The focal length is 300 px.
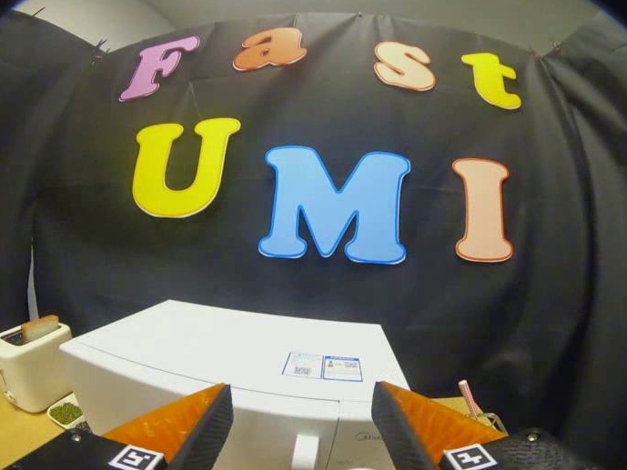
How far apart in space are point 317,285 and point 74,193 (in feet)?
2.705

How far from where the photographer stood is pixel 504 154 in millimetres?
640

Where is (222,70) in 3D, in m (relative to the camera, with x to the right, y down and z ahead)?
(-0.269, -0.591, 0.754)

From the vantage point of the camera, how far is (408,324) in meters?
0.631

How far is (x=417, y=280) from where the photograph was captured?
644 millimetres

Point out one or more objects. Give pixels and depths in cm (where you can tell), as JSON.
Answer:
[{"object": "white toaster", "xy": [25, 366]}, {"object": "white microwave", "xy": [227, 368], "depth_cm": 25.1}]

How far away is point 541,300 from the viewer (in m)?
0.541

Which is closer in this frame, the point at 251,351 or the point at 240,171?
the point at 251,351

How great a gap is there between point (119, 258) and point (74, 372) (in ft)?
1.857

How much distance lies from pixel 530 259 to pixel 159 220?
36.77 inches

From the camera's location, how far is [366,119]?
0.691m

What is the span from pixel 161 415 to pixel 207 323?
0.302 m

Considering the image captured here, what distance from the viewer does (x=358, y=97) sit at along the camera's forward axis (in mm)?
698

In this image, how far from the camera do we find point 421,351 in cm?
61.5

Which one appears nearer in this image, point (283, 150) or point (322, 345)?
point (322, 345)

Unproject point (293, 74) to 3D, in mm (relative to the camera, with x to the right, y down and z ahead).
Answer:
(-53, -525, 725)

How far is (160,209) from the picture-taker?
0.709 metres
